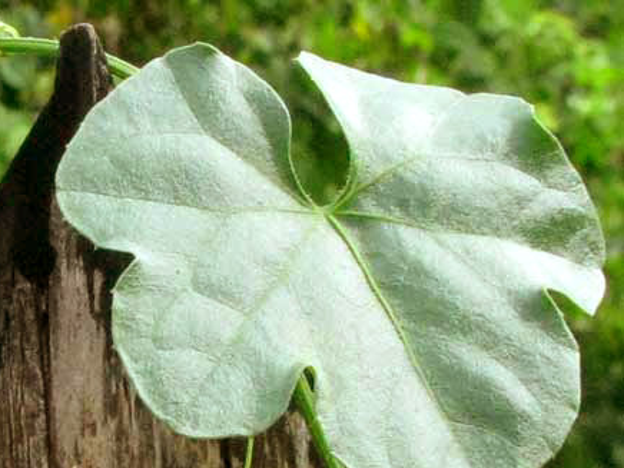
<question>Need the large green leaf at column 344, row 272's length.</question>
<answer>7.0 centimeters.</answer>
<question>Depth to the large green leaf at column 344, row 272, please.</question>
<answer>28.1 centimeters.</answer>
